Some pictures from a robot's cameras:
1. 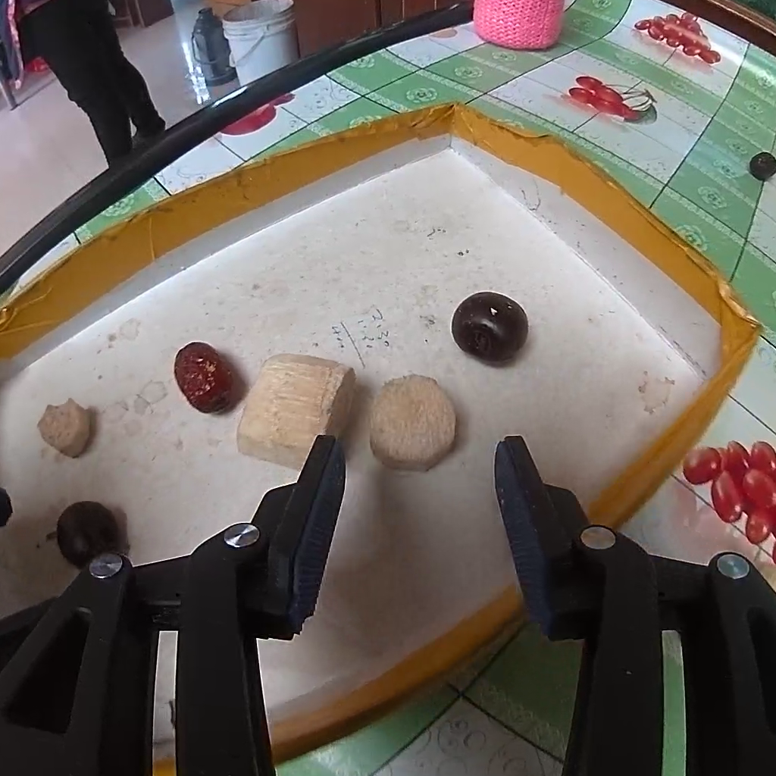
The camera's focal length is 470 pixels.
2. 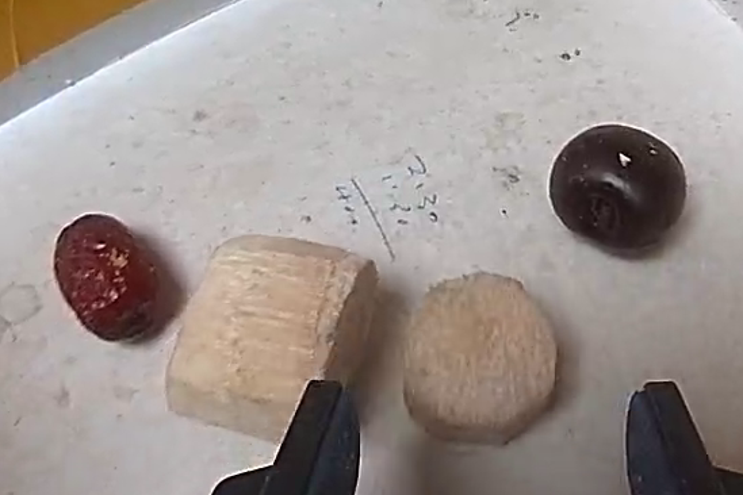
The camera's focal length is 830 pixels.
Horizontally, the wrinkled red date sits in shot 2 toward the left.
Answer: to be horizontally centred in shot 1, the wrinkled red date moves right.
